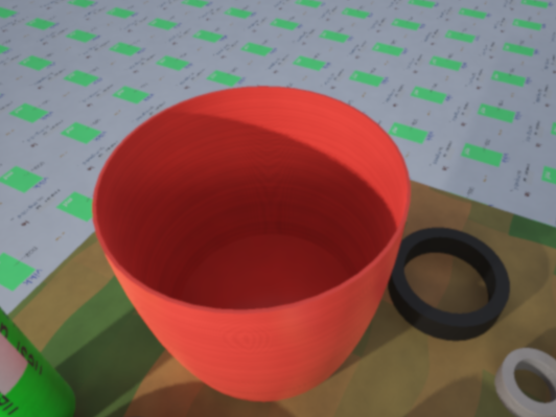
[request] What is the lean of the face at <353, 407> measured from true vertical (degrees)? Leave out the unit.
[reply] 90
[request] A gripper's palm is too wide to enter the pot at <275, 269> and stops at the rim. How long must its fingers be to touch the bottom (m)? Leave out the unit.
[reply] 0.156
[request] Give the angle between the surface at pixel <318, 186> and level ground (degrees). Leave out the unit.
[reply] 83
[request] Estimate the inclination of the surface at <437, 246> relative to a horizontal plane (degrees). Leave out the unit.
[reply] 90
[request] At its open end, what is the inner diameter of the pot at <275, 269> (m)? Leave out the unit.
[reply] 0.186
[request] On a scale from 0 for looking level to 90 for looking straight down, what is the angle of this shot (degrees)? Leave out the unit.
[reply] 48
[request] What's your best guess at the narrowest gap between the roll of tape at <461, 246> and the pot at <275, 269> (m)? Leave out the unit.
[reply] 0.022
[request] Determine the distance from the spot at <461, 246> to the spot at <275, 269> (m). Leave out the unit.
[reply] 0.169
